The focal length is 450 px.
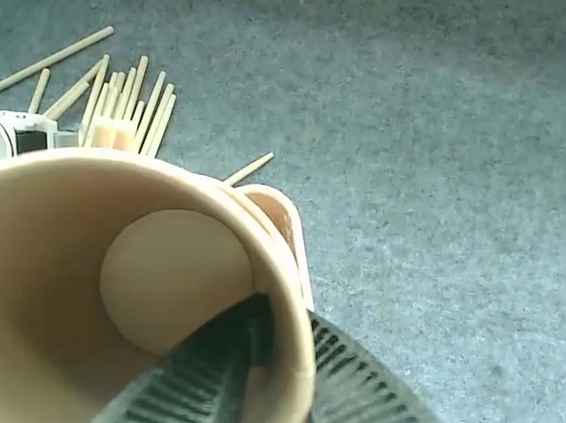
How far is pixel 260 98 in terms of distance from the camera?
0.348 metres

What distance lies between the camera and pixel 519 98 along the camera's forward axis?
0.337 m

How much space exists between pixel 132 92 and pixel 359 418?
0.323m

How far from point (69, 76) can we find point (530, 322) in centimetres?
38.7

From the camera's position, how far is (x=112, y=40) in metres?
0.373

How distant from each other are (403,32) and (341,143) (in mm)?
106

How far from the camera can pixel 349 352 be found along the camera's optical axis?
103mm

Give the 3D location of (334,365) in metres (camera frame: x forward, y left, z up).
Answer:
(0.099, -0.011, -0.034)

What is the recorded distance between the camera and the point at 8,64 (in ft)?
1.232

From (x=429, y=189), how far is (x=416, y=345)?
108mm

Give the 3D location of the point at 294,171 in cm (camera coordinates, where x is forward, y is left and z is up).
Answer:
(33.1, -0.9, 3.0)

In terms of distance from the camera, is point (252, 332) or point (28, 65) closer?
point (252, 332)

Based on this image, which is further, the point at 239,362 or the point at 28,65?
the point at 28,65

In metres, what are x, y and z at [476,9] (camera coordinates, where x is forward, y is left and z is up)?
(0.360, -0.154, 0.161)

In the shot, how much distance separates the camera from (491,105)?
336 millimetres

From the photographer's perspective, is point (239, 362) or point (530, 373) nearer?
point (239, 362)

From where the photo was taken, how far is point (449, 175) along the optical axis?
32.4 cm

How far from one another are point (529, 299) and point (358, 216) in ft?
0.409

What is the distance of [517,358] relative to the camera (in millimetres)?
290

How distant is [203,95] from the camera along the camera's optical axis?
1.150 feet
